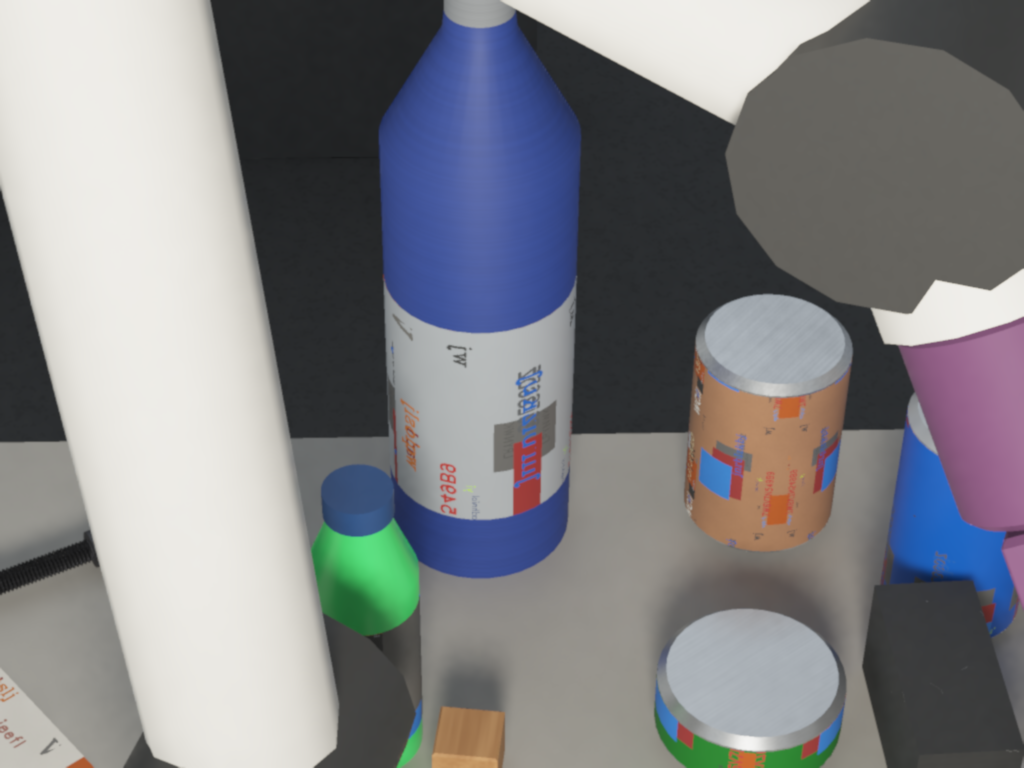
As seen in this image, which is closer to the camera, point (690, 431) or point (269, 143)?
point (690, 431)

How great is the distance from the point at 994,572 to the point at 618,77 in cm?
182.8

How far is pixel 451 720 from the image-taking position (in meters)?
1.044

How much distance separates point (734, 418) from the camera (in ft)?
3.638

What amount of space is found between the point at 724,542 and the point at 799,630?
0.310 feet

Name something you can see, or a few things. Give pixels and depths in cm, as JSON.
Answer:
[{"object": "block", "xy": [469, 739], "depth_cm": 103.6}]

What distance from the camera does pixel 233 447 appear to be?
0.772 m

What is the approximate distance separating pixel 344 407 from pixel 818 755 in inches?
54.69

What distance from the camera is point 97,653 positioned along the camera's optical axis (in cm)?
111.1

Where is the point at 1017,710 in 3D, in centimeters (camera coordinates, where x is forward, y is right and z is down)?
(108.9, 23.3, 15.0)

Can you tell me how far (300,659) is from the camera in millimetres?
847

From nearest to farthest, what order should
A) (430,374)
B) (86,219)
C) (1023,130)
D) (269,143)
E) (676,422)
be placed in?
(1023,130)
(86,219)
(430,374)
(676,422)
(269,143)

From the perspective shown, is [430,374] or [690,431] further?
[690,431]

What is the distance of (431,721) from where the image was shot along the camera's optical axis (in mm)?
1081

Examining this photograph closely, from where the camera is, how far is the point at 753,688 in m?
1.051

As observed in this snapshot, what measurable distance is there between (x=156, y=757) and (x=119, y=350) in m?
0.205

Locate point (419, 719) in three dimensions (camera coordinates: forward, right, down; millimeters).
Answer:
(1057, -41, 150)

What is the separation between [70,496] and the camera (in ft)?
3.907
